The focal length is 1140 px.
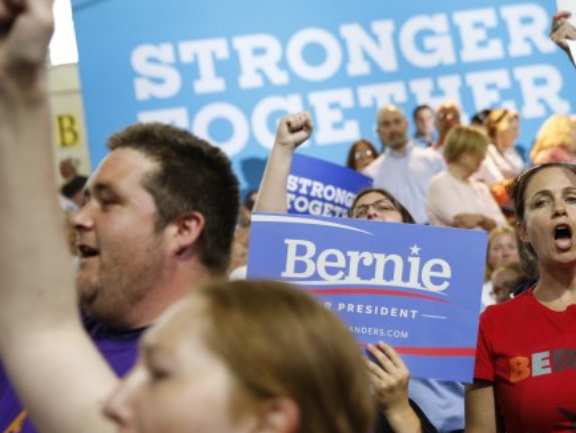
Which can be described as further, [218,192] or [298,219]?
[298,219]

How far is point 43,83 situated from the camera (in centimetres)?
136

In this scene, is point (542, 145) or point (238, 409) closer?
point (238, 409)

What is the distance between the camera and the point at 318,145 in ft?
36.9

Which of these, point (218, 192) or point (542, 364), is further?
point (542, 364)

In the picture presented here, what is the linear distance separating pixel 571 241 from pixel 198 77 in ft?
27.3

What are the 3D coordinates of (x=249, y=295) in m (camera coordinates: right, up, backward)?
(-0.05, -0.09, -1.37)

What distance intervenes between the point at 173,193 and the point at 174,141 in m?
0.13

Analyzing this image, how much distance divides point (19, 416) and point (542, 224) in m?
1.82

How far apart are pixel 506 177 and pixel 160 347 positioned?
8361mm

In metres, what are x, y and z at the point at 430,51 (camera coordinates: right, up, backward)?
(1.45, 1.69, -11.64)

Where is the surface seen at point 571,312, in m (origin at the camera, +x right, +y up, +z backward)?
(0.79, -0.27, -3.18)

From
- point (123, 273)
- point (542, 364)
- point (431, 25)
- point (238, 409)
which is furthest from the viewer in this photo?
point (431, 25)

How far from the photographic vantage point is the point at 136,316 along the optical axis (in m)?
2.16

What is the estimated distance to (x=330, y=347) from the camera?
133 cm

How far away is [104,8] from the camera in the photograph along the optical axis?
37.2 feet

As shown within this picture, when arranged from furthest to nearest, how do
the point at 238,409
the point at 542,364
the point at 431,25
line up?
the point at 431,25 → the point at 542,364 → the point at 238,409

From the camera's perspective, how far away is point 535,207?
338cm

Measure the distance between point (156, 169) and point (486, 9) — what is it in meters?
9.91

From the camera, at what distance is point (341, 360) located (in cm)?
133

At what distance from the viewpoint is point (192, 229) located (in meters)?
2.25

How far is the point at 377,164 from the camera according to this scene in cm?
906

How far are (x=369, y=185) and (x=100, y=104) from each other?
6552 millimetres
